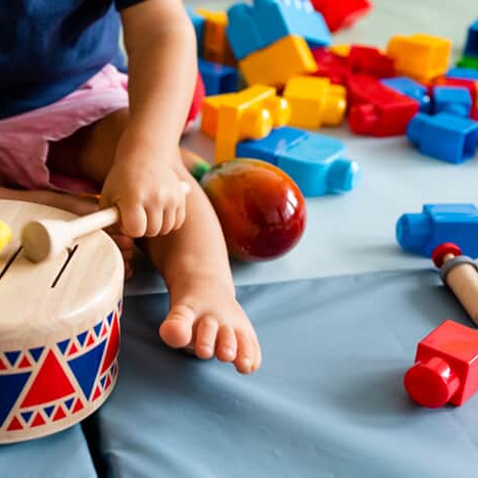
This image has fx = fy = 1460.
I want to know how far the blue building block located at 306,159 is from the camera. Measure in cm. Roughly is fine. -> 124 centimeters
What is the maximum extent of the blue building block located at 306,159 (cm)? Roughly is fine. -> 11 centimeters
